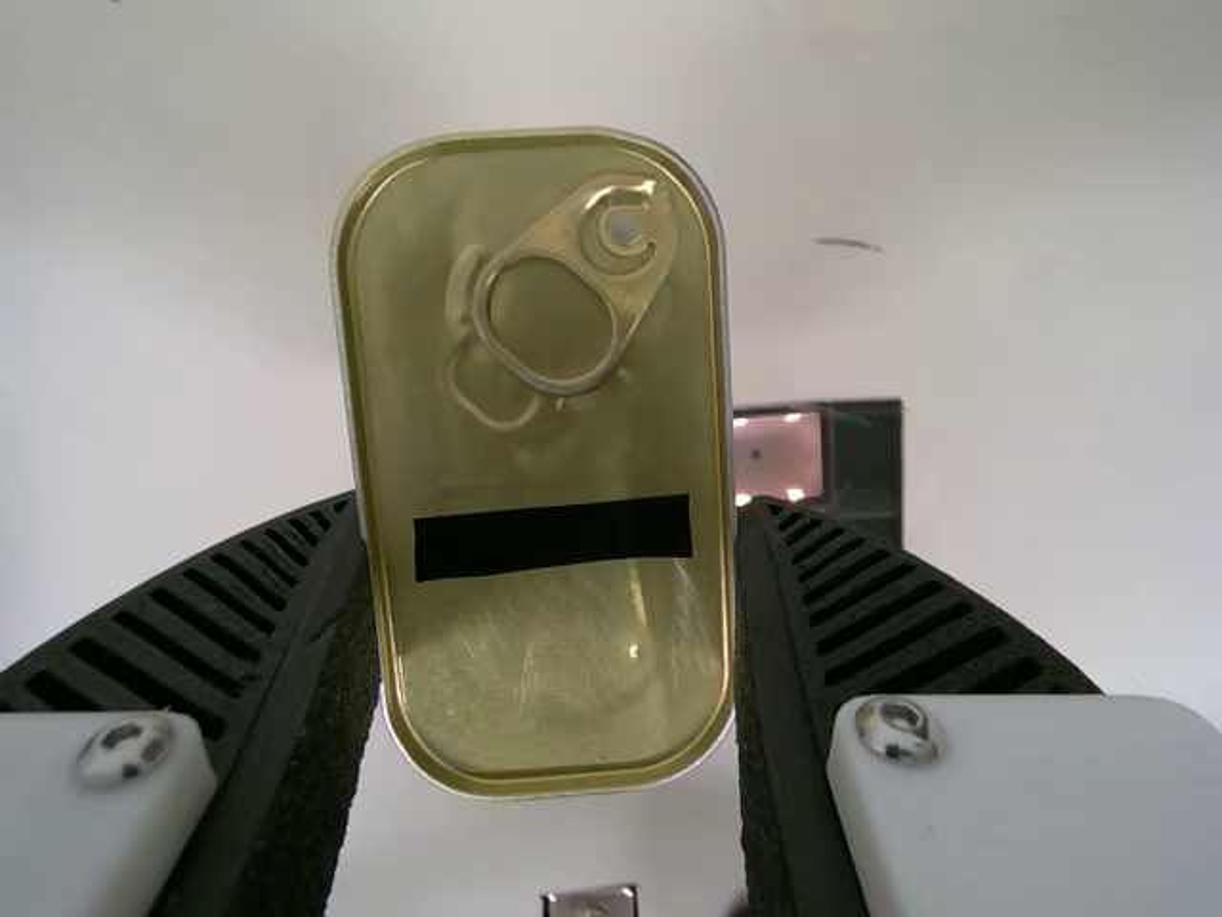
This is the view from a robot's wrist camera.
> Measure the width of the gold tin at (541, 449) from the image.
0.057 meters
